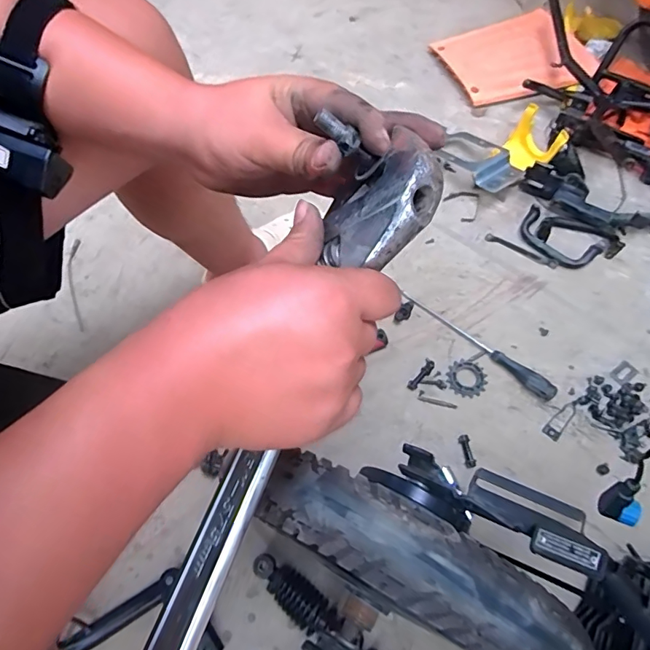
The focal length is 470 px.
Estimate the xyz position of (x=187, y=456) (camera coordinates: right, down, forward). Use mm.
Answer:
(-58, 55, 200)

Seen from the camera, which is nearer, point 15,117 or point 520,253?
point 15,117

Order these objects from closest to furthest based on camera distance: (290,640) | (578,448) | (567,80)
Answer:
(290,640)
(578,448)
(567,80)

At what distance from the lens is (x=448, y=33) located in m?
1.24

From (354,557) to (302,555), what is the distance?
375mm

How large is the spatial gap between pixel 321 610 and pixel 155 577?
242 mm

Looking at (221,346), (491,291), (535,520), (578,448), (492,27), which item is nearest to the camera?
(221,346)

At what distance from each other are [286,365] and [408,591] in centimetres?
21.0

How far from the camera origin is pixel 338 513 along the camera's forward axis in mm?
343

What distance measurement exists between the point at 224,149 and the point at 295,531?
10.77 inches

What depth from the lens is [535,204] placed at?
946 mm

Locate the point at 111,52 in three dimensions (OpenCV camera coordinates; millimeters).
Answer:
(-135, -172, 300)

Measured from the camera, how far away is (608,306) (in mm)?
856

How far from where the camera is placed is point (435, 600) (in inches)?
12.38

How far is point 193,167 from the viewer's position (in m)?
0.32

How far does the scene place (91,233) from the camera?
92.9cm

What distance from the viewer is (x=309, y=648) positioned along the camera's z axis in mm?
408

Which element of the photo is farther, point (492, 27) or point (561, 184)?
point (492, 27)

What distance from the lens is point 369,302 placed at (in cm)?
22.7

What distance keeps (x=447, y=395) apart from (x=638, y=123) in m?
0.76

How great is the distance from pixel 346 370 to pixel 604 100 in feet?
3.63

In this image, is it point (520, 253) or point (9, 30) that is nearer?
point (9, 30)

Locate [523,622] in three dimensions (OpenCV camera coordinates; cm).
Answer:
(13.3, 19.9, 31.8)
